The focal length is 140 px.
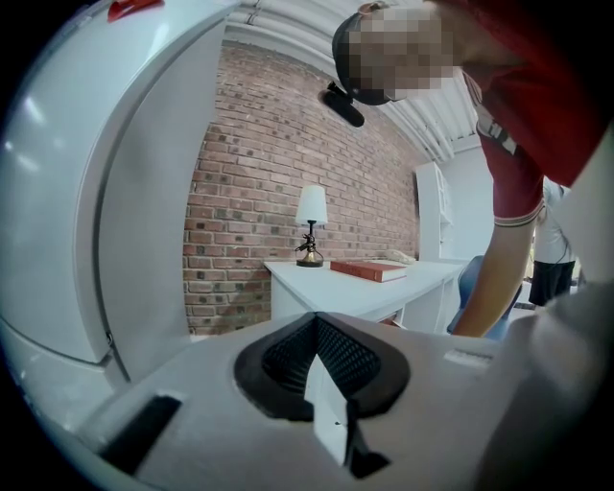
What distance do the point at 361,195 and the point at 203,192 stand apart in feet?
3.518

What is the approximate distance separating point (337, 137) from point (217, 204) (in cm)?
100.3

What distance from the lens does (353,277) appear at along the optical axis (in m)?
0.479

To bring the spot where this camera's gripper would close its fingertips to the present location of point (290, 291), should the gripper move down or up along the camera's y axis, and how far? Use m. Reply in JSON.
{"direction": "down", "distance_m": 0.087}

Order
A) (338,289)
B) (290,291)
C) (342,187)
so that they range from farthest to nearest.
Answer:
1. (342,187)
2. (290,291)
3. (338,289)

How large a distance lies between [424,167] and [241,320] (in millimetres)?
2458

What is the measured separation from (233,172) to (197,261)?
1.598 ft

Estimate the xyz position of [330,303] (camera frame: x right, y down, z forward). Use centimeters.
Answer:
(3.7, 11.2, 26.0)

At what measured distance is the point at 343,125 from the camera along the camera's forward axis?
1.031 metres

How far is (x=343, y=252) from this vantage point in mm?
1015

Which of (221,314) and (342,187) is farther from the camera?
(342,187)

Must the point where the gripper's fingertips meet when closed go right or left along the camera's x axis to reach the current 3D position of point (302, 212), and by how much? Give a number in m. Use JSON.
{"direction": "left", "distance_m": 0.046}

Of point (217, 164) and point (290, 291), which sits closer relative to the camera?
point (290, 291)

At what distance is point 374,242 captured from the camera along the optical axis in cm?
118.6

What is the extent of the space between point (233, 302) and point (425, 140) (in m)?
3.195

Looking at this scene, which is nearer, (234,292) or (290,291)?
(290,291)

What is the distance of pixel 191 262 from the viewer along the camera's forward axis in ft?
1.891

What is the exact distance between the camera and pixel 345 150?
103.2cm

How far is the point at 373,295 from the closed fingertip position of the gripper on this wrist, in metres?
0.246

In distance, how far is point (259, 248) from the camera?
0.739m

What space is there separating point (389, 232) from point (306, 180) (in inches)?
36.98

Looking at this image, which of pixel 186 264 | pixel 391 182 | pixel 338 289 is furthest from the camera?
pixel 391 182

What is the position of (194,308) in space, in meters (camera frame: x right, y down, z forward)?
(-0.580, 0.320, 0.574)

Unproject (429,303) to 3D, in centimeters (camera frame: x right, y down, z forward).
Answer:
(74.8, 37.5, 72.7)

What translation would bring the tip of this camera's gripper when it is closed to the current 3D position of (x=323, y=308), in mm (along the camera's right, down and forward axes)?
(15, 58, 129)

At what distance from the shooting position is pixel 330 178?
95.6cm

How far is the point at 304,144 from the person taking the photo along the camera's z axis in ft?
2.804
